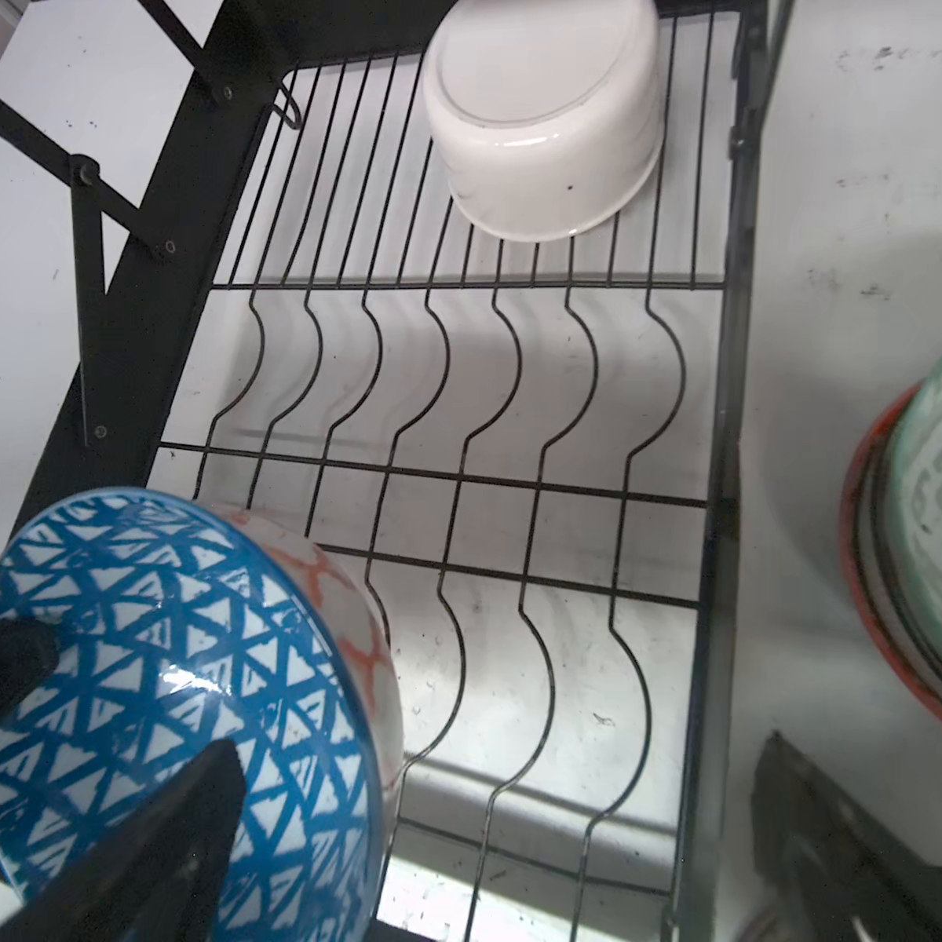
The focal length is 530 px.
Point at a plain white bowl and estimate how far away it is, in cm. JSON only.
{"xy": [539, 73], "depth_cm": 21.2}
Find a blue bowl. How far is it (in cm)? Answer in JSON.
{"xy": [195, 649], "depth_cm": 15.0}
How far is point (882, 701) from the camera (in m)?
0.19
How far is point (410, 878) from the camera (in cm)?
21.4
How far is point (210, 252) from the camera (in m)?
0.30
